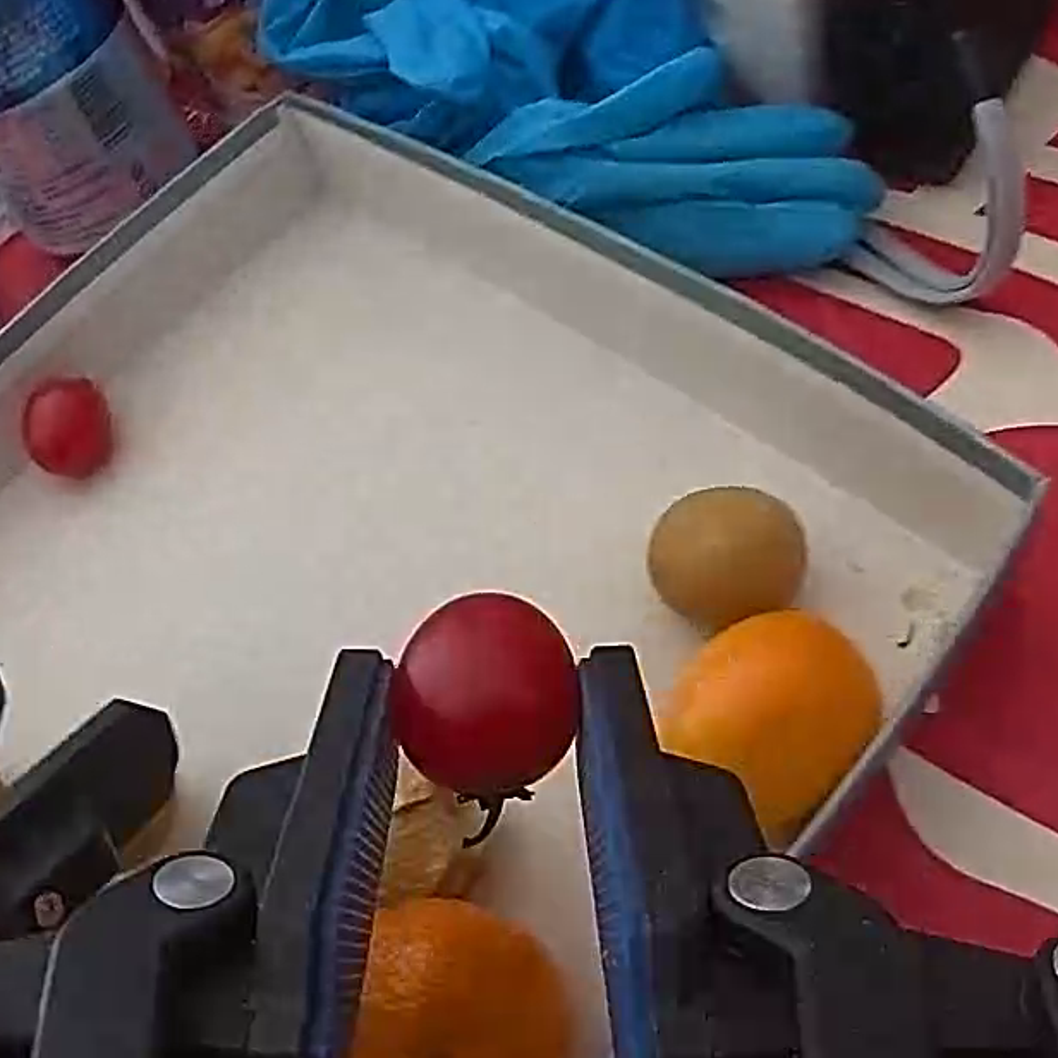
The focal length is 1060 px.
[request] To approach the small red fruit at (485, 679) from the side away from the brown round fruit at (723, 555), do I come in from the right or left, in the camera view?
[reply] Left
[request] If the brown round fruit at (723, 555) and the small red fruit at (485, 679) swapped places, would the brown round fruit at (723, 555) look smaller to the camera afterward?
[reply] No
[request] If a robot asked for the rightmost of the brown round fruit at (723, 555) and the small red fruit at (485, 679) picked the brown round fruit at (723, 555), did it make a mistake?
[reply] No
